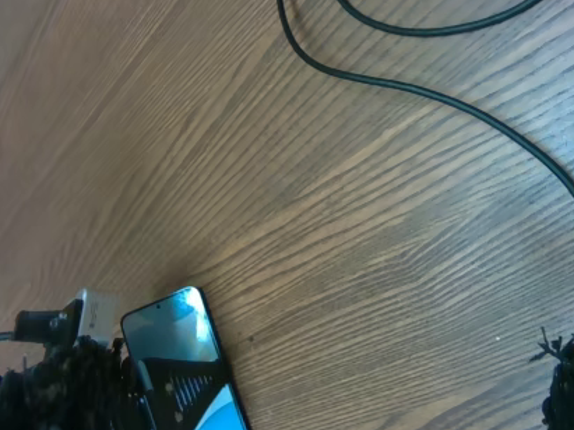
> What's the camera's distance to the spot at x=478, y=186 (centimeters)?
25.0 centimeters.
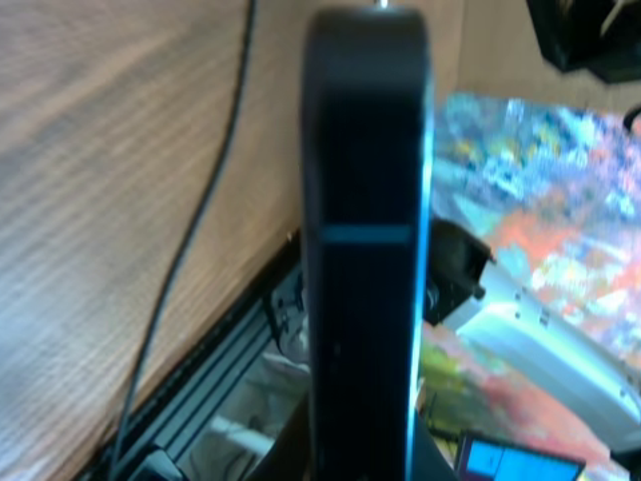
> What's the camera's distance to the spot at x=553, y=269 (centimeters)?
98.0 centimeters.
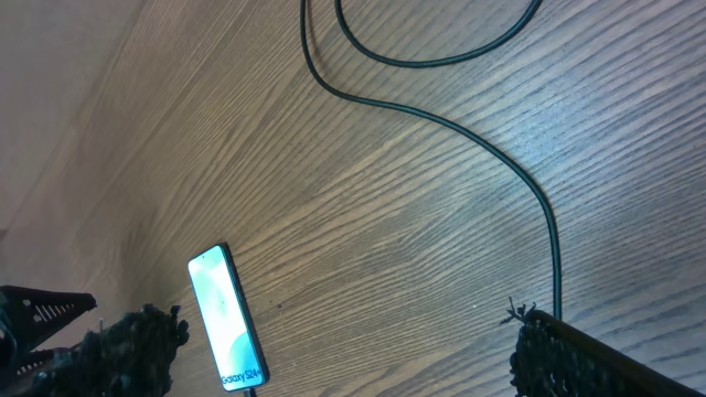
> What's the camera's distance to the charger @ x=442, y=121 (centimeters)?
26.6 centimeters.
